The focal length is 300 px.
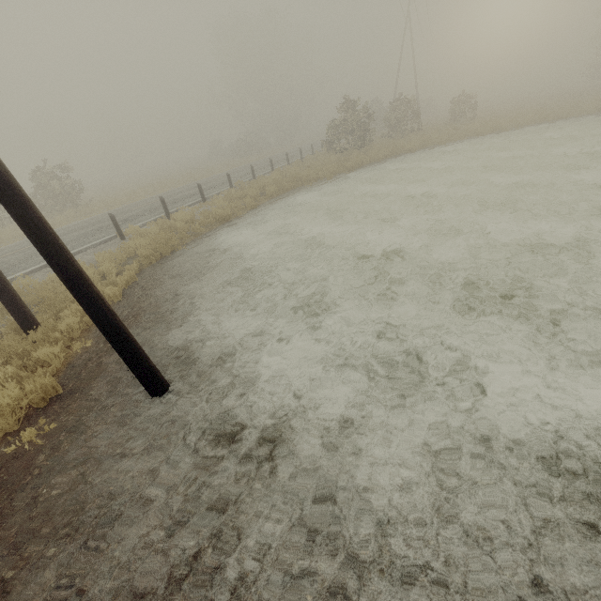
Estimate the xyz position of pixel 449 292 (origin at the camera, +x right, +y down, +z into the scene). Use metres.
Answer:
(2.71, -0.15, 5.47)

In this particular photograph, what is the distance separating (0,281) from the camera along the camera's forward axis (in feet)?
17.6

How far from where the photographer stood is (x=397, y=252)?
731cm

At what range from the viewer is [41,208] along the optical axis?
21.7 metres

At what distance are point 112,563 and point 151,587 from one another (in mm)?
473

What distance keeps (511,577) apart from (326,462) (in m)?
1.60

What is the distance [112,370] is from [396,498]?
4649 mm

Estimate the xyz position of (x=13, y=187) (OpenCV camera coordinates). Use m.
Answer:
(-3.13, -1.23, 3.28)

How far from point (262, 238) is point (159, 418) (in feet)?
23.0

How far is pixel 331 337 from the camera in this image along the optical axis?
4.87 m

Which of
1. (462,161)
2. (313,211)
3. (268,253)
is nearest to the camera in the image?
(268,253)

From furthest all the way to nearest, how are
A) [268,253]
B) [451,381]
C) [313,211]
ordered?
[313,211], [268,253], [451,381]

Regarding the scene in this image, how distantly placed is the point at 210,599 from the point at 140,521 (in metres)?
1.03

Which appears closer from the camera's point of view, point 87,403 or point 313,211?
point 87,403

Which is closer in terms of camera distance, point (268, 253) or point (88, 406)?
point (88, 406)

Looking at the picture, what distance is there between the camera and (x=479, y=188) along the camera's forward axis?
10.8 metres

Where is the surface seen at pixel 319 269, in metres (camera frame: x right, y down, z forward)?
(0.46, -0.75, 7.18)

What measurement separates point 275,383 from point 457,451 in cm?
228

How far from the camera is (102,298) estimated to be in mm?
3842

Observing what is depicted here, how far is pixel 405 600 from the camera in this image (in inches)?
84.8

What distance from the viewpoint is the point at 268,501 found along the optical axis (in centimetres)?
288

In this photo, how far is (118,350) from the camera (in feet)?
13.0
